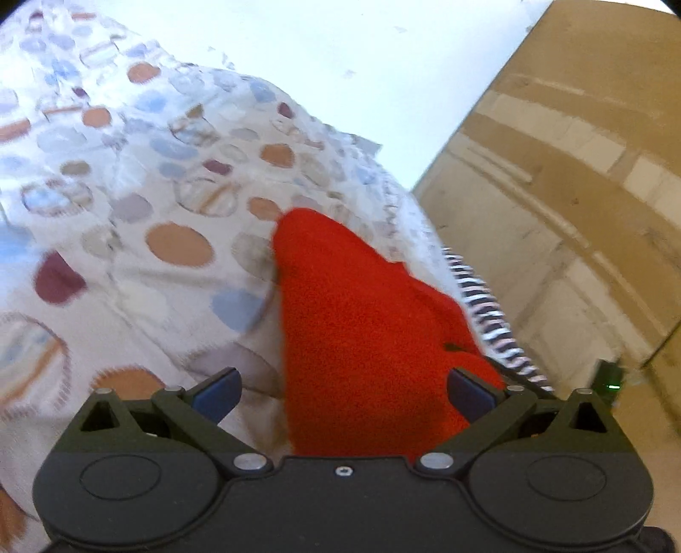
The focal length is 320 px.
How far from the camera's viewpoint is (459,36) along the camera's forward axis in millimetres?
1064

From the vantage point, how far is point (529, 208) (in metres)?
0.926

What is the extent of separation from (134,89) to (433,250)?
634 millimetres

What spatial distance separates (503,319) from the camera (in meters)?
0.677

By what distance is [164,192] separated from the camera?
0.928 feet

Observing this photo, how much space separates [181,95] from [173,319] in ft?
1.385

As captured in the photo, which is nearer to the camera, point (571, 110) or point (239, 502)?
point (239, 502)

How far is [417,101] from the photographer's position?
1269 millimetres

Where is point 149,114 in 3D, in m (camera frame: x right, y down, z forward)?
(-0.296, -0.273, 0.360)

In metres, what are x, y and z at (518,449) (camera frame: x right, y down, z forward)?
(0.040, 0.035, 0.058)

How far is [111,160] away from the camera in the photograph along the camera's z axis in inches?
10.47

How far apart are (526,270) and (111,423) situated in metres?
1.044

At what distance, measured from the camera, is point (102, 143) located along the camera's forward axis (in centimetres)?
27.3

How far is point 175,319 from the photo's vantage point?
0.194m

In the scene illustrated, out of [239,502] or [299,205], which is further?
[299,205]

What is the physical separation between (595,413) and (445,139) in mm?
1627

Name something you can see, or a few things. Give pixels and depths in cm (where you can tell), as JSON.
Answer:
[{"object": "red fleece garment", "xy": [362, 323]}, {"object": "patterned quilt", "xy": [127, 221], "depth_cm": 22.7}]
